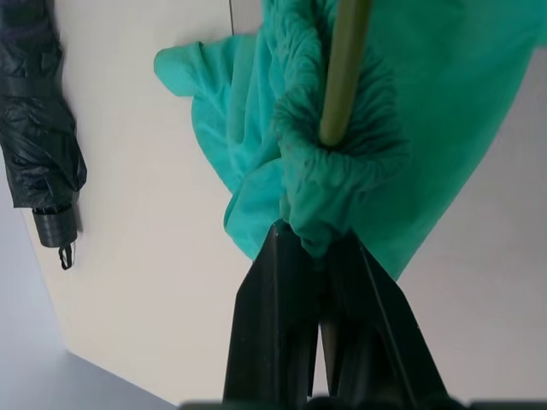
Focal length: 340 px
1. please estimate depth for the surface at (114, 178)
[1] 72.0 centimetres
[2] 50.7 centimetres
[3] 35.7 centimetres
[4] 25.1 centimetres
3
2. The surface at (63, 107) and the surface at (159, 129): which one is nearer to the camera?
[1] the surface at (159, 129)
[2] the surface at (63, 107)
1
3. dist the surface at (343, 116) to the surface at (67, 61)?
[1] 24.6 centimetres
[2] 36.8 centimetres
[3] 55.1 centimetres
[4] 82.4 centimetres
2
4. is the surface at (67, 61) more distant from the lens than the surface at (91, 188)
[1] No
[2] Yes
1
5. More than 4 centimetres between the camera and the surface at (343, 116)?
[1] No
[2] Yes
2
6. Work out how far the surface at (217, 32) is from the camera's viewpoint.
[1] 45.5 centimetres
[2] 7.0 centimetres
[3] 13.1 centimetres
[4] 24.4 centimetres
4
